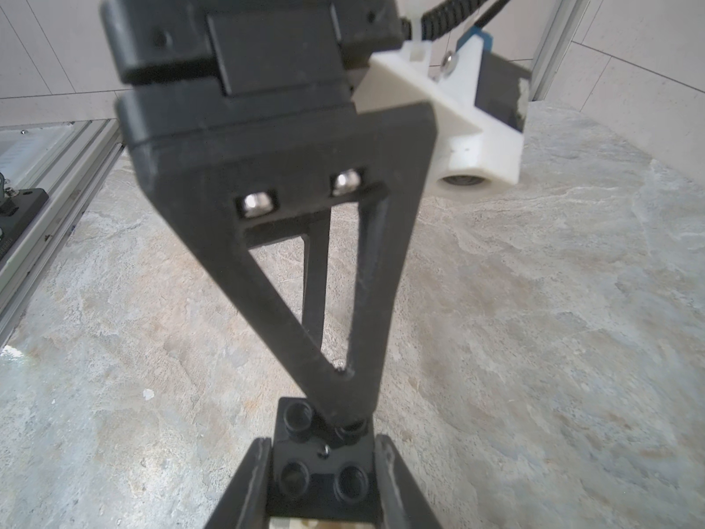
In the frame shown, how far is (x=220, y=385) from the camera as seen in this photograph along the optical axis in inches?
7.95

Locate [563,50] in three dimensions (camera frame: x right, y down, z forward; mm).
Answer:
(340, -326, 553)

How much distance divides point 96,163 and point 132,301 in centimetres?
29.8

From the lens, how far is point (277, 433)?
0.084 metres

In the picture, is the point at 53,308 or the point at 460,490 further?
the point at 53,308

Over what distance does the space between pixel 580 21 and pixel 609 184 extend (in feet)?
0.949

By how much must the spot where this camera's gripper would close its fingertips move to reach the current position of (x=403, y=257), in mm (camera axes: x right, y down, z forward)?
(23, -57, -14)

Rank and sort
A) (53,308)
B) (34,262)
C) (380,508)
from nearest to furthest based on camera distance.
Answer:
(380,508) < (53,308) < (34,262)

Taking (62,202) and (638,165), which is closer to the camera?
(62,202)

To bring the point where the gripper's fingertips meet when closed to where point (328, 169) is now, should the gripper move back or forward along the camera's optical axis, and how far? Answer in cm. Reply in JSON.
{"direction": "back", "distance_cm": 3.1}

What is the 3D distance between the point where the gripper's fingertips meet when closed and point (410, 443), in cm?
11.8

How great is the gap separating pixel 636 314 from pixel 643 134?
30.6 centimetres

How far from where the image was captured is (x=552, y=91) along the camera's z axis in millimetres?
582

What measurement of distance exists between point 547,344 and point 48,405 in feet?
1.216

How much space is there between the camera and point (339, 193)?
0.212ft

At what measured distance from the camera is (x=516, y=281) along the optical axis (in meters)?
0.288

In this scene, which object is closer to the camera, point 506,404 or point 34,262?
point 506,404

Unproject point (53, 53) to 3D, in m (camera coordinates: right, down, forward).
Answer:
(-0.465, -0.307, 0.424)

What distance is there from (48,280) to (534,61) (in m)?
0.766

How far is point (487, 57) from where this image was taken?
0.322 ft

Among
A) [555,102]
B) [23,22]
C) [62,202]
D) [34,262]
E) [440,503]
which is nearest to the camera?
[440,503]

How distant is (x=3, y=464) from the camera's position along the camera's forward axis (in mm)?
156

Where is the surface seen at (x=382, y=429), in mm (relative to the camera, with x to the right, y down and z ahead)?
(18, 100, 192)

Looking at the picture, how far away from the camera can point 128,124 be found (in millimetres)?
47

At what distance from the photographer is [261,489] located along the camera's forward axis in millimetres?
66

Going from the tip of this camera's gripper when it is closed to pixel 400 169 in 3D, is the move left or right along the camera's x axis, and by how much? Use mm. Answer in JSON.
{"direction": "right", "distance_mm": 21}

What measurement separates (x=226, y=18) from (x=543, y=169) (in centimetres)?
46.2
